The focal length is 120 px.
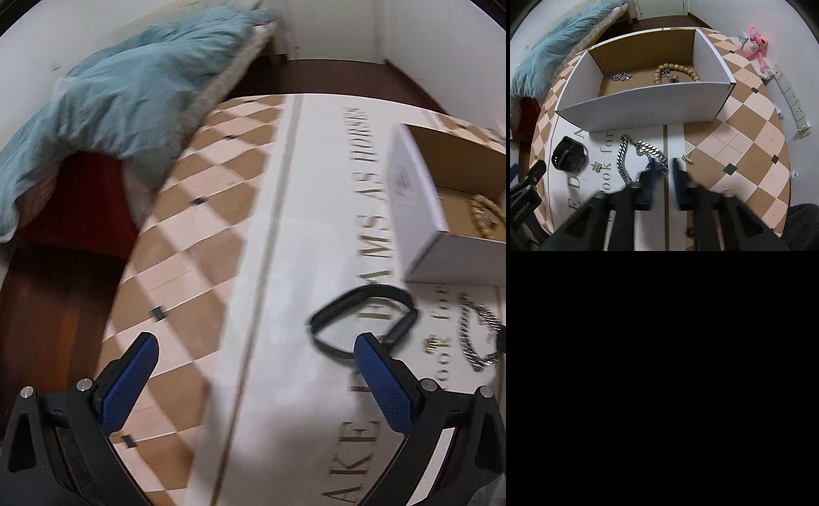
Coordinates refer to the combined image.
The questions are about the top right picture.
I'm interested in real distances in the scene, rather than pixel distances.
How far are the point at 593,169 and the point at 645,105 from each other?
0.371 ft

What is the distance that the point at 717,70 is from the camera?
9.8 centimetres

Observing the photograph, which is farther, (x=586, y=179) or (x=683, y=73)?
(x=683, y=73)

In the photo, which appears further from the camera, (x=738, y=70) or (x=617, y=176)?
(x=738, y=70)

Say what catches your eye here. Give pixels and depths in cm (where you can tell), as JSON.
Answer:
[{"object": "beaded bracelet", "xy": [676, 68]}, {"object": "white cardboard box", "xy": [645, 104], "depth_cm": 10.2}, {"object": "thick silver chain", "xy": [621, 157]}, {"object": "black watch band", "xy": [568, 154]}, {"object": "small silver pendant", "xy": [597, 166], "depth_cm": 13.6}, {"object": "white power strip", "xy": [792, 98]}]

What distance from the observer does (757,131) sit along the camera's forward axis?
13.1cm

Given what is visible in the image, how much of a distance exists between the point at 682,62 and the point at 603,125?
0.162m

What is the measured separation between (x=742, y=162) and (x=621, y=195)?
0.136 m

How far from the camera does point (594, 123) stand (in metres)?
0.125

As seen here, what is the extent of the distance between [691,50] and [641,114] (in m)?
0.138

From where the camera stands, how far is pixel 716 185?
0.116m

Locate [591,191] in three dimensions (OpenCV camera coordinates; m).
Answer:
(-0.097, 0.080, 0.124)

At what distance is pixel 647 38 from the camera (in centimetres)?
13.4

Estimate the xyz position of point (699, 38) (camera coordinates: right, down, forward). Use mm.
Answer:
(48, -126, 119)

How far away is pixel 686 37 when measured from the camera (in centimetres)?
13.5

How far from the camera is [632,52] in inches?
6.14

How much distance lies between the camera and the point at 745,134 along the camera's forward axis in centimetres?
13.2

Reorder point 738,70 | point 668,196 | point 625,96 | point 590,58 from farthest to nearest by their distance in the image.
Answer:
1. point 738,70
2. point 590,58
3. point 668,196
4. point 625,96
